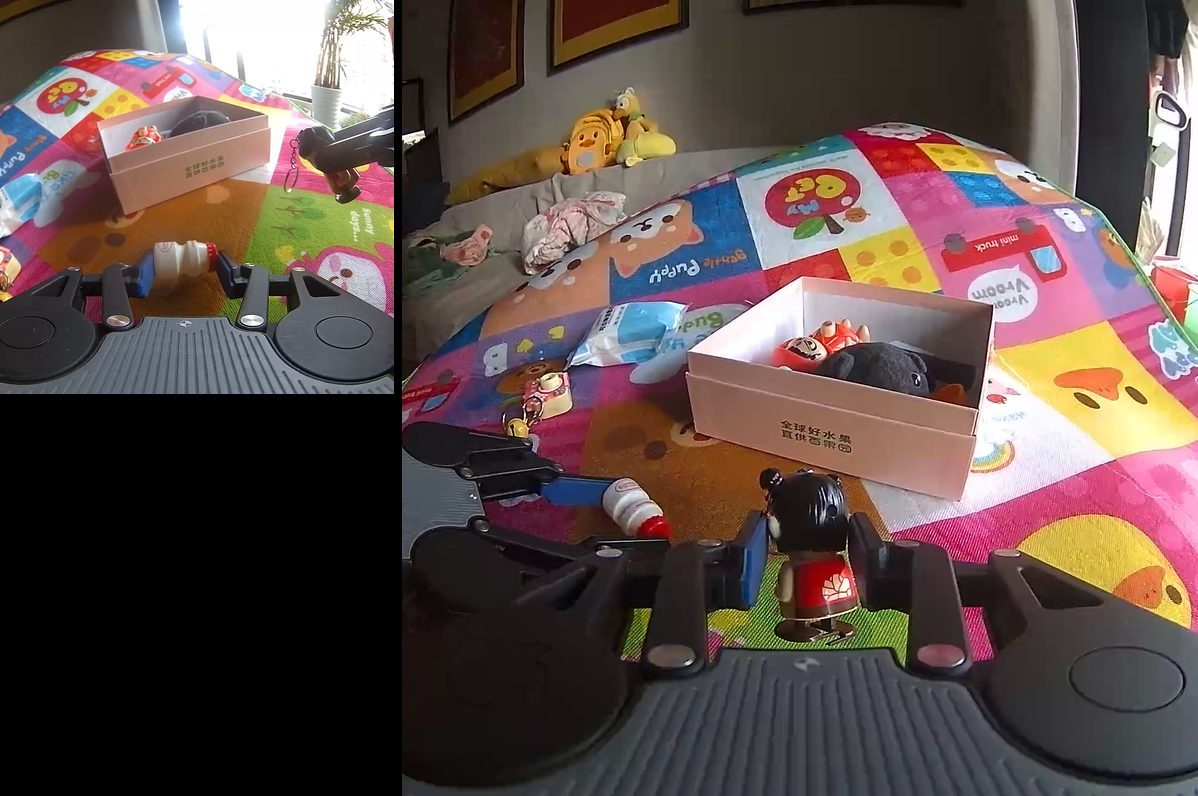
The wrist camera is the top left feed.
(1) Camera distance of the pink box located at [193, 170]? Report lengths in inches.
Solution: Roughly 9.6 in
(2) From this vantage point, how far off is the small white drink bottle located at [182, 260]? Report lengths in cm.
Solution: Roughly 13.9 cm
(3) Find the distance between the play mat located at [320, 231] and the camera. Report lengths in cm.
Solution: Roughly 18.3 cm
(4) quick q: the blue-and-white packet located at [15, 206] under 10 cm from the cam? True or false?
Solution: False
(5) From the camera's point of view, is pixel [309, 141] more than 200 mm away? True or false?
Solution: False
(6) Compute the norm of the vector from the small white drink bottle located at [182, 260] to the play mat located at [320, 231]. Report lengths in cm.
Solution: Roughly 12.9 cm
